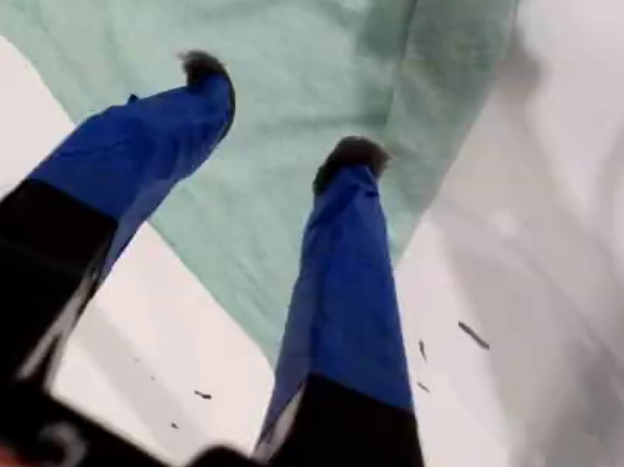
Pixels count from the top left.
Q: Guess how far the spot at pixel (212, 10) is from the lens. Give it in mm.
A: 327 millimetres
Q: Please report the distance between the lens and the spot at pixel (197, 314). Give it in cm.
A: 38.2 centimetres
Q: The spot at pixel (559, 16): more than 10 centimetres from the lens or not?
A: yes
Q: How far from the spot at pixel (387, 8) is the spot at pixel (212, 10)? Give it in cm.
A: 8.3 centimetres
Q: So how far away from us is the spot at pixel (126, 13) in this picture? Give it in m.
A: 0.353 metres
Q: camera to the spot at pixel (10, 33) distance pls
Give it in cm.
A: 39.7 centimetres
